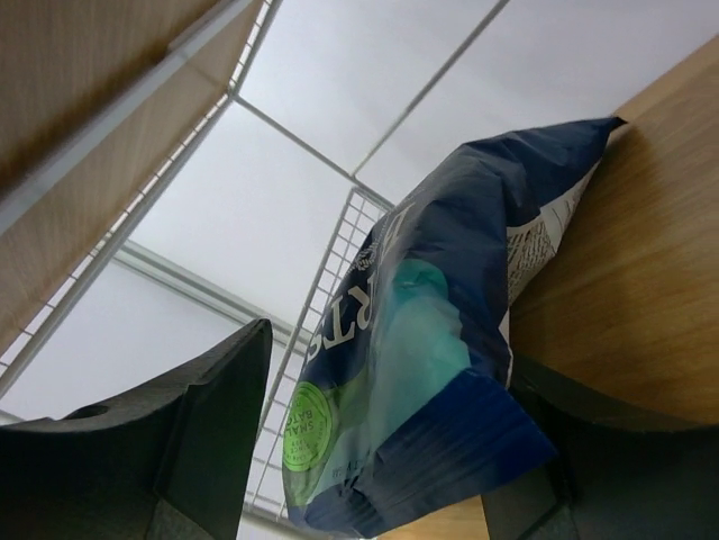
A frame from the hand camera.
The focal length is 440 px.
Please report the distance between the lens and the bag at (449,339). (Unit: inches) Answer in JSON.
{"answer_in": 2.8}
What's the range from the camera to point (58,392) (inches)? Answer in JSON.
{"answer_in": 21.4}
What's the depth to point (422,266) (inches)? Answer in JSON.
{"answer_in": 3.4}
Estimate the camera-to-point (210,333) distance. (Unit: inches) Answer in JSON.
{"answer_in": 26.6}
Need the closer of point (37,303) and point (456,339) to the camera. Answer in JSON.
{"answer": "point (456,339)"}
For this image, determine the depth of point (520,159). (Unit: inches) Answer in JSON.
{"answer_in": 5.7}
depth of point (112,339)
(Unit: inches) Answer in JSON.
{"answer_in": 23.6}
